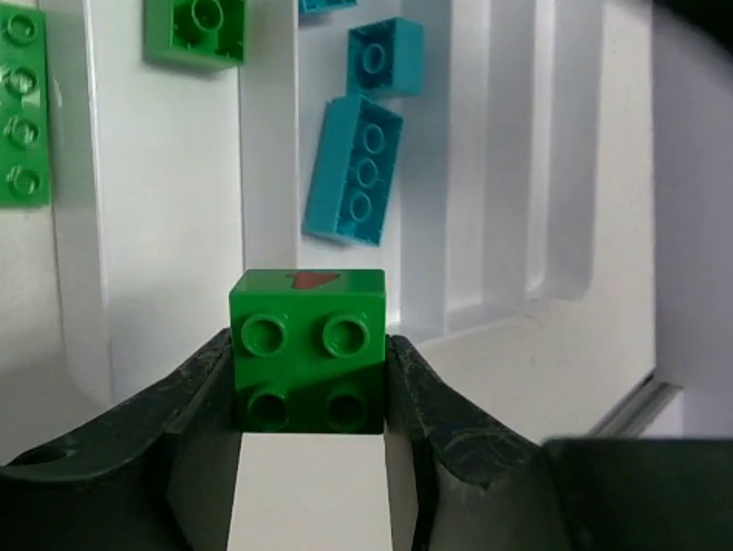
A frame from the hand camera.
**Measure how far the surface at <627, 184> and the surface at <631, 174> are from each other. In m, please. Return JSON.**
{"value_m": 0.014}

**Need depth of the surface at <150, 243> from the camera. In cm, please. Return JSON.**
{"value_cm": 23.2}

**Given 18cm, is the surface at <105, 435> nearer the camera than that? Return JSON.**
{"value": true}

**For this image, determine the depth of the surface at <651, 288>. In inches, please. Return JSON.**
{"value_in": 24.2}

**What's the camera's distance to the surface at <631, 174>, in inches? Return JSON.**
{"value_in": 21.7}

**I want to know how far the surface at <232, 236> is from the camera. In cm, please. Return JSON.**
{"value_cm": 25.8}

